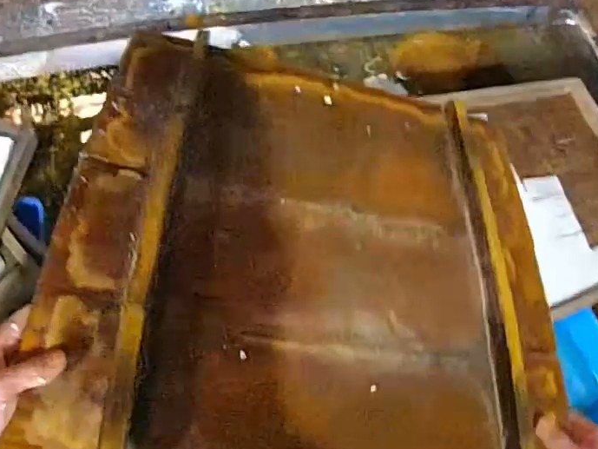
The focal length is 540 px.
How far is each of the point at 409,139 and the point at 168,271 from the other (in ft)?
1.137

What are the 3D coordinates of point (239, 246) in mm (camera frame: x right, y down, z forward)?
(-53, 20, 479)

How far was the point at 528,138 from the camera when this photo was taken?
1245mm

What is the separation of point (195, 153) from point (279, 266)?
0.478 ft

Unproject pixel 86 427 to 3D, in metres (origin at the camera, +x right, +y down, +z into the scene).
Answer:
(-0.153, 0.155, 0.354)

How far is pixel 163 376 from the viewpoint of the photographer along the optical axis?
0.400 meters

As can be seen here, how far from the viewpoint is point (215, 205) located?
0.501 m

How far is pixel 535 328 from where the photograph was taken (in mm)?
526

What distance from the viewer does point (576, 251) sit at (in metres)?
1.127

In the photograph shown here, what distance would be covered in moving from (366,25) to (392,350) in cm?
190.2

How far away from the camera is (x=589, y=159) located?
4.056 feet

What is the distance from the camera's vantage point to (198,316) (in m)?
0.435

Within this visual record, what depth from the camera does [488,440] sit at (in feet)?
1.427

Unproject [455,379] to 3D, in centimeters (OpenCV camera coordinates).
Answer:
(14.1, 14.6, 46.5)

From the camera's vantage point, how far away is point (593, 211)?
46.08 inches
